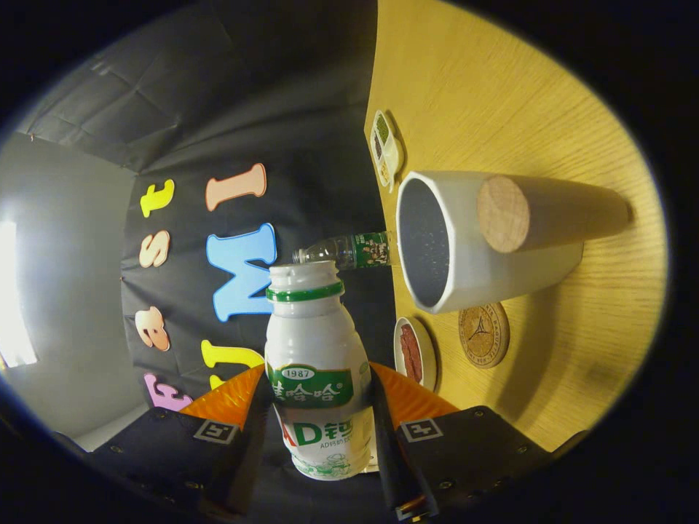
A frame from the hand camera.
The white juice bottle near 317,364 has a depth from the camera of 96 mm.
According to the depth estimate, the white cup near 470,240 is 79 mm from the camera.
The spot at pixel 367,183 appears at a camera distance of 738 mm.
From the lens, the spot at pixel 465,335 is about 230 mm away.
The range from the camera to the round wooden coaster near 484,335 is 194 mm.
